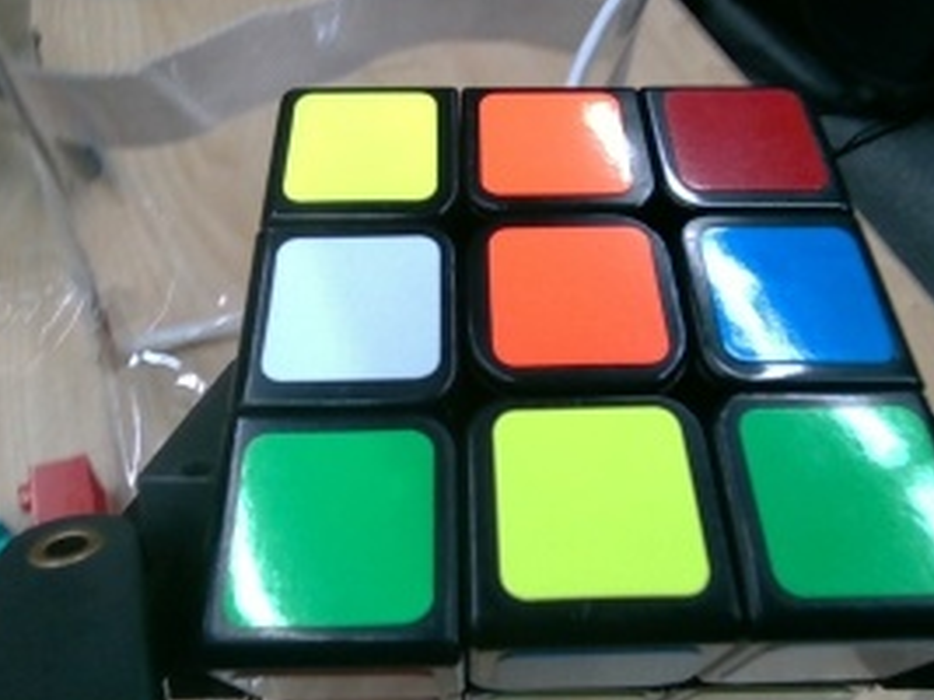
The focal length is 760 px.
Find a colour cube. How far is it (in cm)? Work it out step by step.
Location: (592, 516)
Endpoints: (236, 409), (925, 409)
Size in pixels = 925 − 236 = 689 px
True size ≈ 6.4 cm
Distance = focal length × true size ÷ size in pixels = 760 × 6.4 ÷ 689 = 7.1 cm
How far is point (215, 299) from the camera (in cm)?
35.1
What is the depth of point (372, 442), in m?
0.068
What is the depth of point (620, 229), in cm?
8.0
